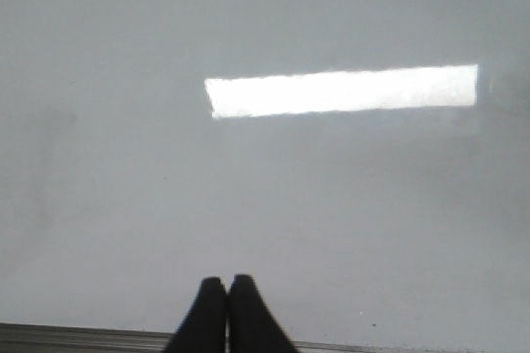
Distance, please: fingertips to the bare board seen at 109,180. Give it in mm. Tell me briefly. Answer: Close to 205 millimeters.
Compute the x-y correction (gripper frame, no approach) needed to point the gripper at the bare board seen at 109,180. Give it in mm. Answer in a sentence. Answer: The gripper should go 74 millimeters to the left and 37 millimeters down.
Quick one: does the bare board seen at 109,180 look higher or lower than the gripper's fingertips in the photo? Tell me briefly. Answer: The bare board seen at 109,180 is higher in the photo.
